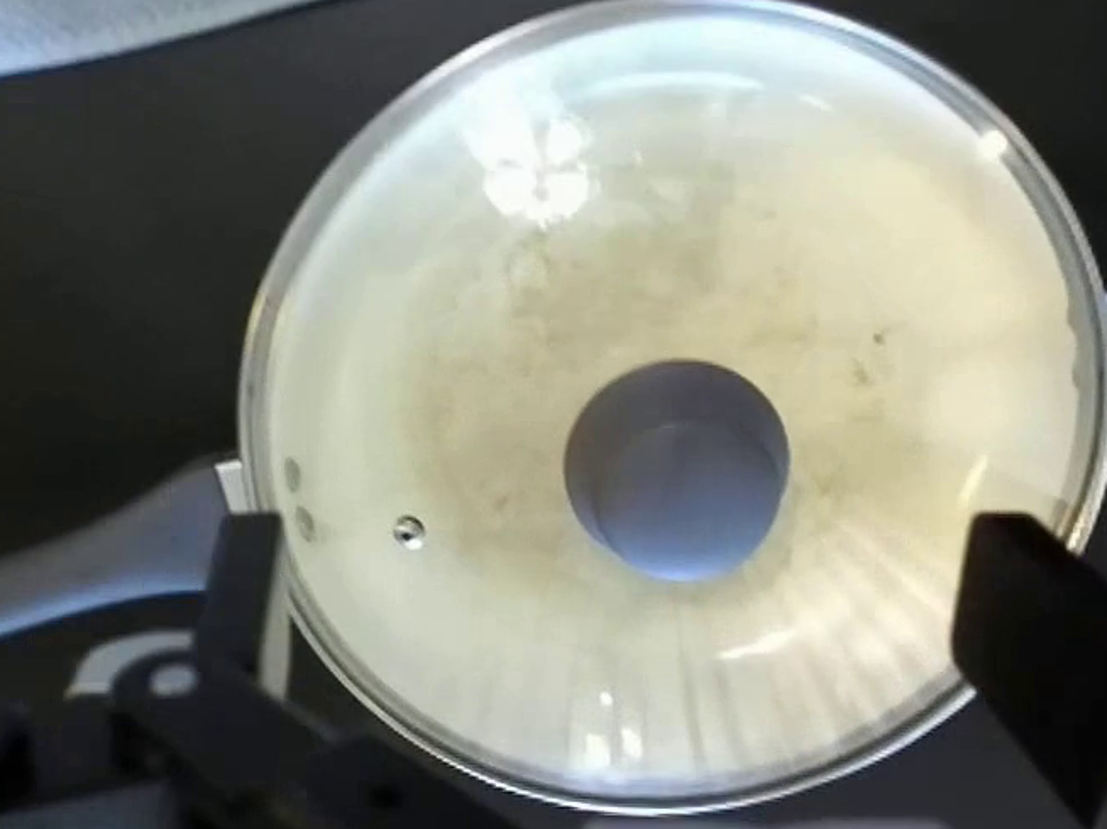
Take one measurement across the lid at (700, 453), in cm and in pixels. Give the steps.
Real span: about 28.1 cm
Opposite edges: (542, 19), (819, 779)
Span in the image = sqrt((819 - 542)^2 + (779 - 19)^2) = 809 px
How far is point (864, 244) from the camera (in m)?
0.431
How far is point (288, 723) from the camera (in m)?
0.108
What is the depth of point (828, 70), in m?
0.381
